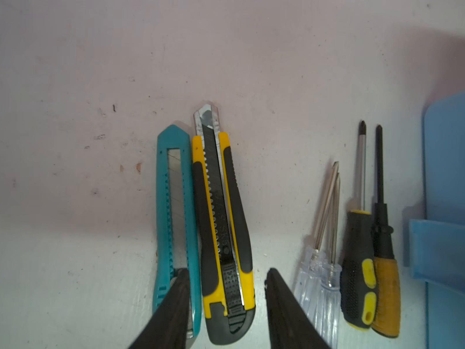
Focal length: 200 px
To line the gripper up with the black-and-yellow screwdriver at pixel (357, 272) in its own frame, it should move 103mm right and 45mm down.
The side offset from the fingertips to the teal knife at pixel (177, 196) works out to 36mm left.
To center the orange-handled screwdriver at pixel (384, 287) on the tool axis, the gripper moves 127mm right and 58mm down.
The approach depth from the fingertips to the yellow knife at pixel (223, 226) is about 52mm.
